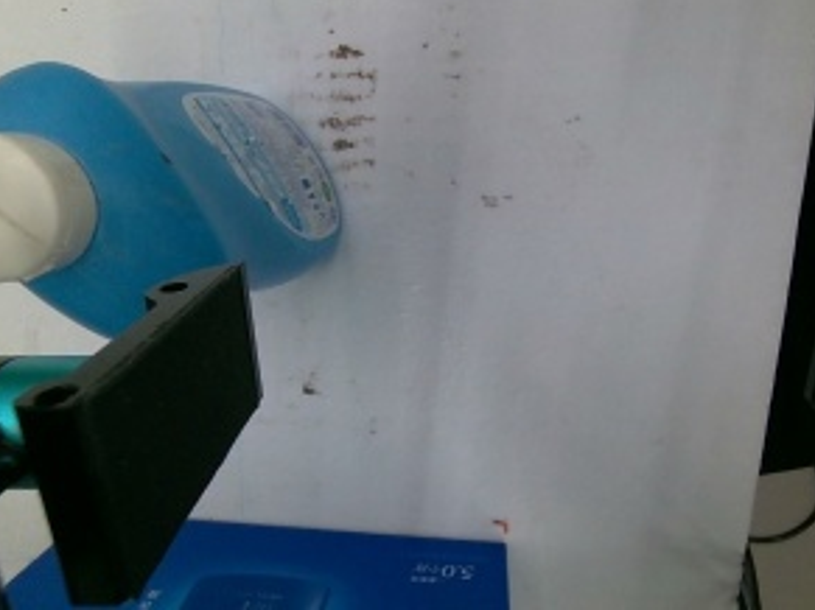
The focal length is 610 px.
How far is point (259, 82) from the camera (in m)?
0.309
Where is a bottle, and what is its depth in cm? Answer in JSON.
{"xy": [102, 186], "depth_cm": 14.3}
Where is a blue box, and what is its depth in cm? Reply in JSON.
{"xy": [236, 566], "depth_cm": 32.0}
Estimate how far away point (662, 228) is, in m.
0.322
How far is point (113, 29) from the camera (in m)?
0.305
